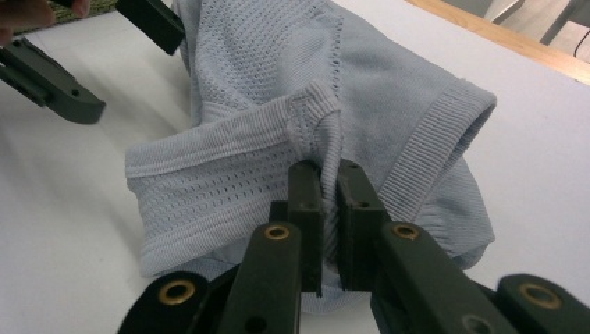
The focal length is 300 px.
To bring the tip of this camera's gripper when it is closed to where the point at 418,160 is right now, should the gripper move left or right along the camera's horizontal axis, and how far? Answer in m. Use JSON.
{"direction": "right", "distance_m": 0.038}

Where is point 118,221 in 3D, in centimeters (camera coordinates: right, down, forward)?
(-10.9, 3.5, 18.7)

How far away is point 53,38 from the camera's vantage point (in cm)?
29.8

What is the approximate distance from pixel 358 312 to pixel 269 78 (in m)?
0.132

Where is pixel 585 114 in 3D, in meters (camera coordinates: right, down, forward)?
(0.267, -0.047, 0.276)

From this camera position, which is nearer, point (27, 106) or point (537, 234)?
point (537, 234)

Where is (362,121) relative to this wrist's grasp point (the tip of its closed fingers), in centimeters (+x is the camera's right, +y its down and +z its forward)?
(2.3, -2.7, 2.7)

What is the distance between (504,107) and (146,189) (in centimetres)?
30.5

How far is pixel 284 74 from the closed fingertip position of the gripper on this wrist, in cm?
6.6

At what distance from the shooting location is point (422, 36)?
13.61 inches

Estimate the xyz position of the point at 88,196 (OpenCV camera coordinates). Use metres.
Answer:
(-0.134, 0.020, 0.195)

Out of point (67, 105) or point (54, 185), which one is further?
point (54, 185)

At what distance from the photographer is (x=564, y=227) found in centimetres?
20.1

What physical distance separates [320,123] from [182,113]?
18.2 centimetres

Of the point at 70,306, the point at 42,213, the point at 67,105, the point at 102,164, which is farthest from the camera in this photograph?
the point at 102,164

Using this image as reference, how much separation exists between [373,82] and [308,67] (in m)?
0.035

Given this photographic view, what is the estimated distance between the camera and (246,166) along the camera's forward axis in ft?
0.366

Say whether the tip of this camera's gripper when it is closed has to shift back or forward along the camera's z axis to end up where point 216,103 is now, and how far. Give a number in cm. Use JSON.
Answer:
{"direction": "forward", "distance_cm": 2.2}

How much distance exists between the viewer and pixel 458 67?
1.024 ft

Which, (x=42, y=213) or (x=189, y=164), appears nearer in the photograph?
(x=189, y=164)

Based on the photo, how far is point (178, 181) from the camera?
4.23 inches

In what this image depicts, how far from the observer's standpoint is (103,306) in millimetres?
157

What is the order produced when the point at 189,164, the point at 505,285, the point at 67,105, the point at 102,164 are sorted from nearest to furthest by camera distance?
1. the point at 505,285
2. the point at 189,164
3. the point at 67,105
4. the point at 102,164

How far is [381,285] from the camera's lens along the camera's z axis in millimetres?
72

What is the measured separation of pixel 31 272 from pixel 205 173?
0.137 metres

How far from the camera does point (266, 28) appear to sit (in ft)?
0.551

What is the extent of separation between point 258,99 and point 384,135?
0.059m
